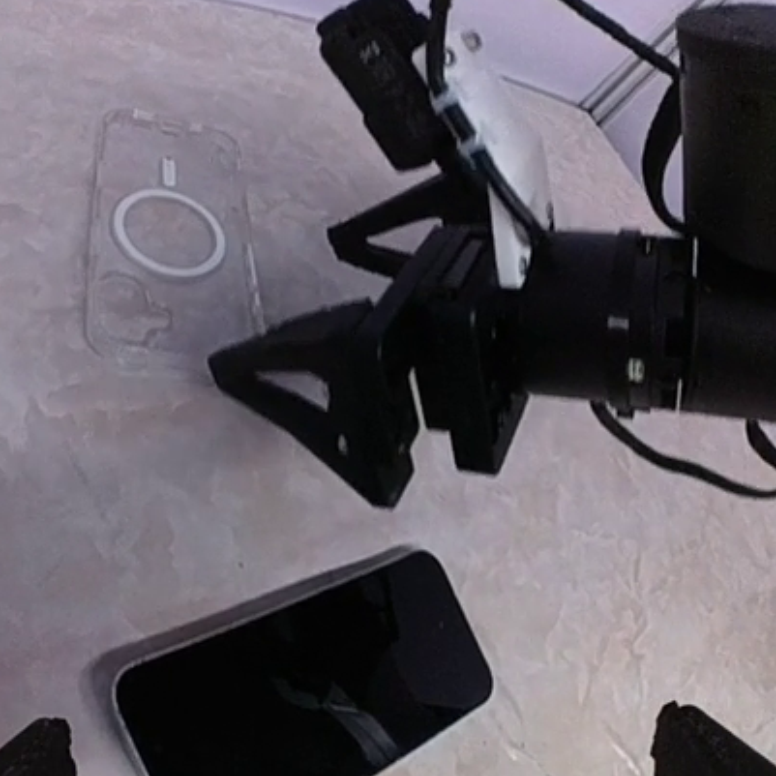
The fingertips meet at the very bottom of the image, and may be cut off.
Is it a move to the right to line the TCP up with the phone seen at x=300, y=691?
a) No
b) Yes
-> a)
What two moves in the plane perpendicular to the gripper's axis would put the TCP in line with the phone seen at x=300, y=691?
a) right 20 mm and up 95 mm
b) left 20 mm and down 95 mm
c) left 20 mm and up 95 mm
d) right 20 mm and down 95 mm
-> b)
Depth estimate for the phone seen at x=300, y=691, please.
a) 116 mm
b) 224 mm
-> b)
